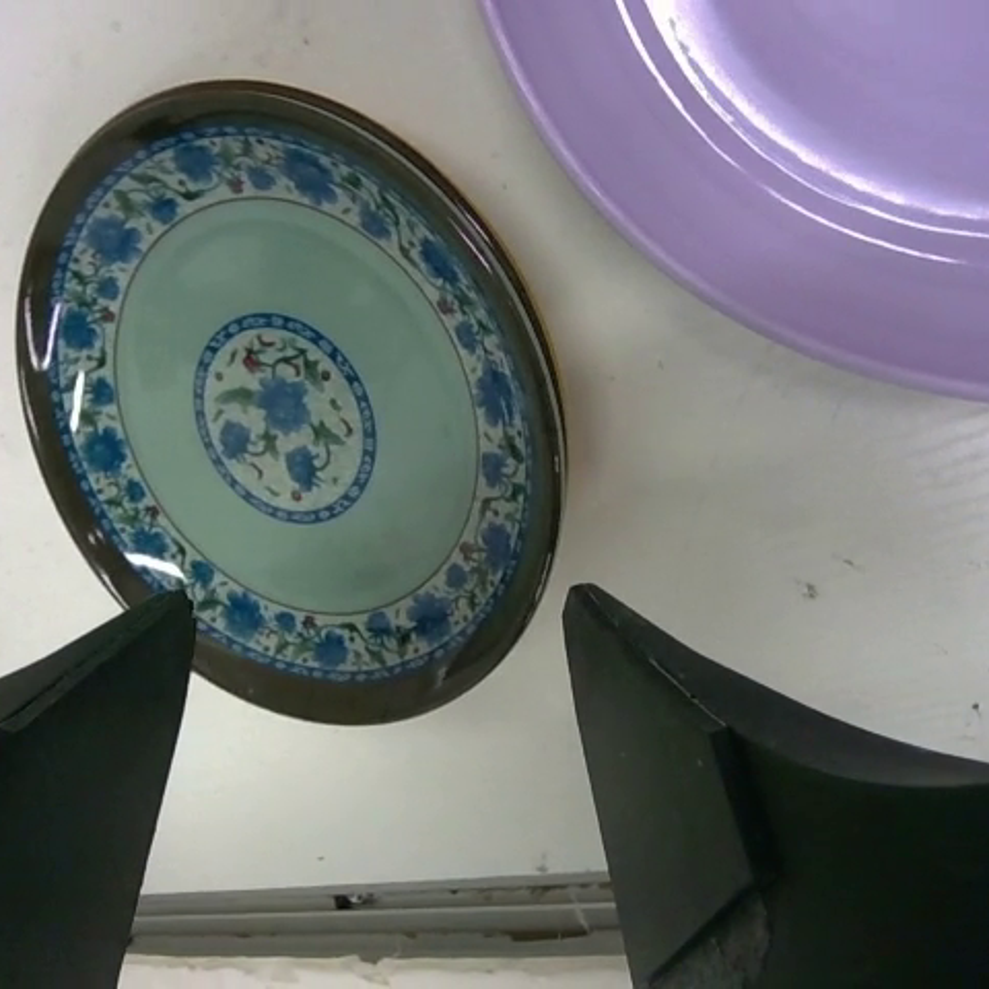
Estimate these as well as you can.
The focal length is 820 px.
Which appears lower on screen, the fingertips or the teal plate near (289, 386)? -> the fingertips
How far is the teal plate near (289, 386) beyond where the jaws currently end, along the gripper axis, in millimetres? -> 65mm
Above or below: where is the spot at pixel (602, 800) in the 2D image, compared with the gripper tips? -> below
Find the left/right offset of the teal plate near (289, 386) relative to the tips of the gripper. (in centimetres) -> left by 2.2cm
